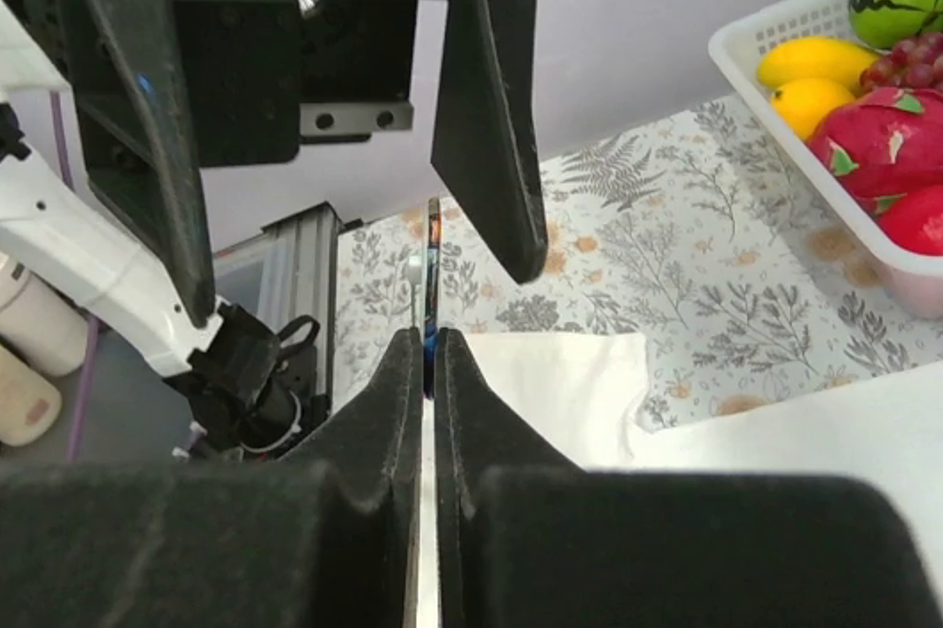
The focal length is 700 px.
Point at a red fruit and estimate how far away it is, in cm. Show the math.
Position in the image: (897, 141)
Edges: (870, 95), (941, 184)
Span in the image = √((941 - 870)² + (184 - 95)²) = 114 px
Physical span ≈ 8.1 cm
Distance from the camera = focal length · physical span / span in the image = 700 · 8.1 / 114 = 49.7 cm
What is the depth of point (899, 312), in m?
0.512
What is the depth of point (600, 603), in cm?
3.1
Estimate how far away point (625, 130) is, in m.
0.781
